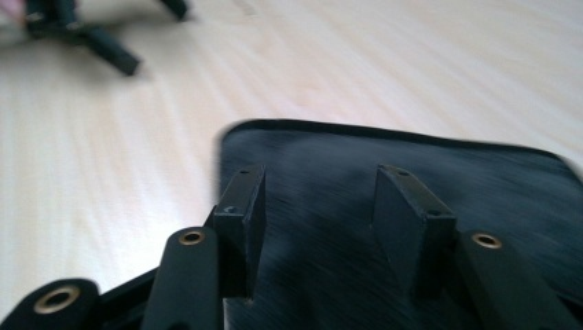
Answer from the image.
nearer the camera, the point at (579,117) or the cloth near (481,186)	the cloth near (481,186)
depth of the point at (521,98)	23.1 centimeters
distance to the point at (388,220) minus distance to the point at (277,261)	-6.2 centimeters
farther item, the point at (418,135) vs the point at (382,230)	the point at (418,135)
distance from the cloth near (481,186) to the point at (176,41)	28.3 centimeters
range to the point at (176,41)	28.8 centimeters
